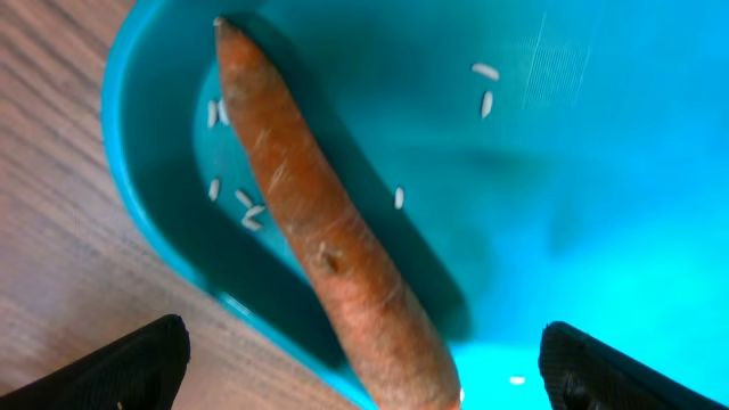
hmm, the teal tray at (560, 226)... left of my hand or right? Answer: My answer: right.
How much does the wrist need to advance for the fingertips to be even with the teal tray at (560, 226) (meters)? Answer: It's 0.028 m.
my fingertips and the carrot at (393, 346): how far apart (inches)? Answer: Something like 0.5 in.
